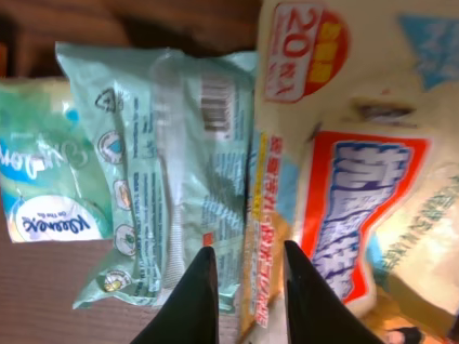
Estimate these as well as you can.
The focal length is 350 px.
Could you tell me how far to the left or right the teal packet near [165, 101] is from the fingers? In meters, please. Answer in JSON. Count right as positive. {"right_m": -0.029}
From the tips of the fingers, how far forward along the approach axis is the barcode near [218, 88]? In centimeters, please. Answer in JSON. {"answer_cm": 7.4}
